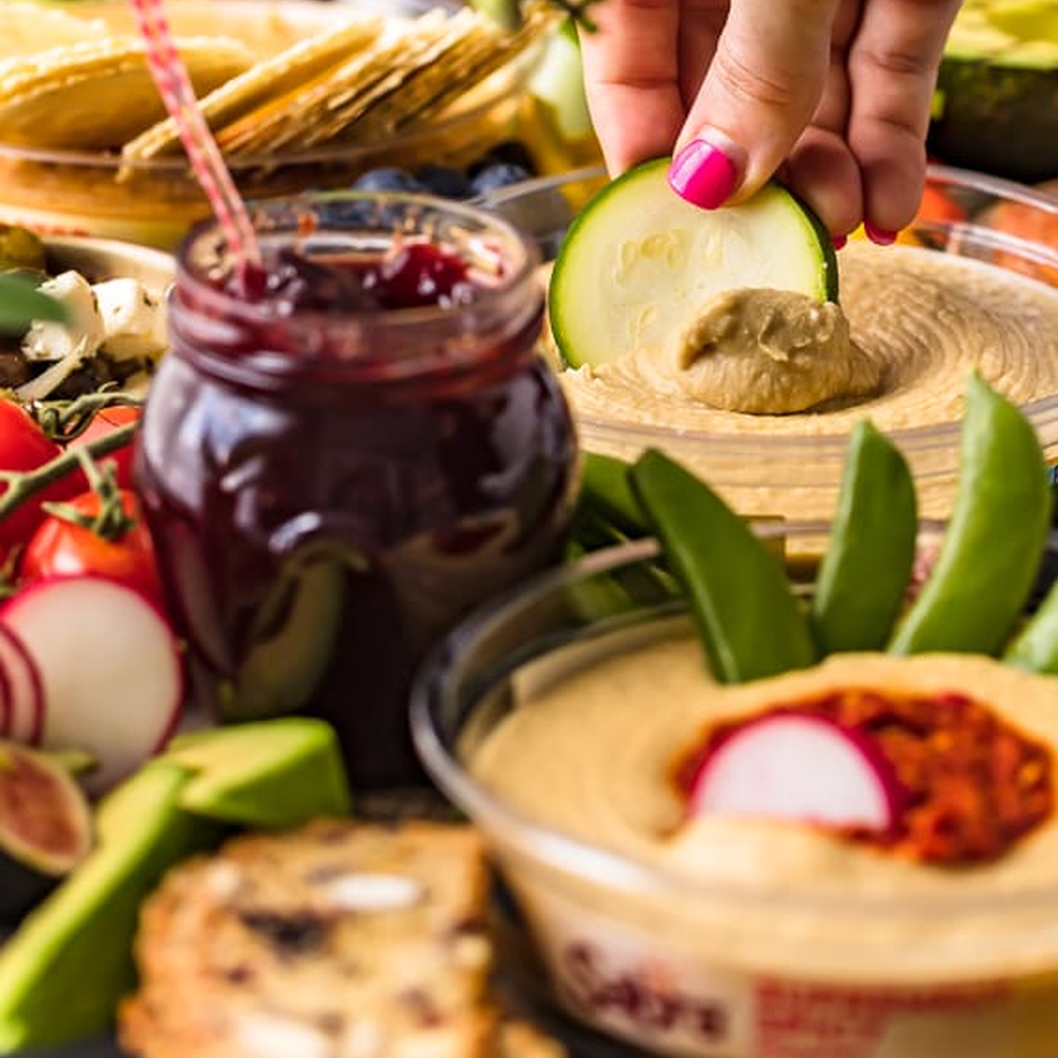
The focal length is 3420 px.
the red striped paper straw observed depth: 51 cm.
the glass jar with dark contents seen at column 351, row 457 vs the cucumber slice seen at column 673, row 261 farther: The cucumber slice.
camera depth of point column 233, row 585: 49 cm.
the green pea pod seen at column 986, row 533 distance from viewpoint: 50 cm.
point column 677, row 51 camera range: 70 cm.
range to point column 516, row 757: 47 cm.
